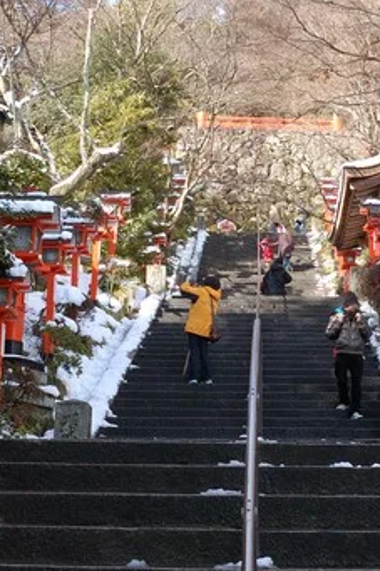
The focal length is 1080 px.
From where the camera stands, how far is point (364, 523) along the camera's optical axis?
5.31 m

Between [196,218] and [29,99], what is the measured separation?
47.9 feet

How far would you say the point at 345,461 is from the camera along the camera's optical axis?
6446 millimetres

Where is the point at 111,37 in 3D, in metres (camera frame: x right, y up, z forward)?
(-1.86, 5.90, 25.75)

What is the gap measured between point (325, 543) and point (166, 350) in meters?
11.9

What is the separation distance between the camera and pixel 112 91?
24353mm

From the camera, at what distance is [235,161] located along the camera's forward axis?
1409 inches

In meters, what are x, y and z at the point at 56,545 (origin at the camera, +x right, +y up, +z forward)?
(-0.61, -1.19, 4.99)

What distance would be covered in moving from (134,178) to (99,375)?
35.0ft

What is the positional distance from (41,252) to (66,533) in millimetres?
8682

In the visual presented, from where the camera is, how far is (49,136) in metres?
25.4

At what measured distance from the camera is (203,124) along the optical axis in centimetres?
3127

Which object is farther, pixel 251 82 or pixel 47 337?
pixel 251 82

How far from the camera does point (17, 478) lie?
582 cm

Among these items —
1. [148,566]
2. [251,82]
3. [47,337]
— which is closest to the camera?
[148,566]

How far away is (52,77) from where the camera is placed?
2424 cm

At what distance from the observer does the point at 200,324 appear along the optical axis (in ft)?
42.2

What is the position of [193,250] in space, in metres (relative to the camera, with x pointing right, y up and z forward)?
(0.10, 0.96, 29.24)

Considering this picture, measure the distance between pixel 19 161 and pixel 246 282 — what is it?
7311mm

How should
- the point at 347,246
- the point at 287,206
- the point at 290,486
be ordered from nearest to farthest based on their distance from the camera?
the point at 290,486 < the point at 347,246 < the point at 287,206

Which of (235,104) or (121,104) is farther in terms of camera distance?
(235,104)

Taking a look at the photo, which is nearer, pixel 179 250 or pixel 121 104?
pixel 121 104

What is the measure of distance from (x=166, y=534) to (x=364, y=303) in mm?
14857
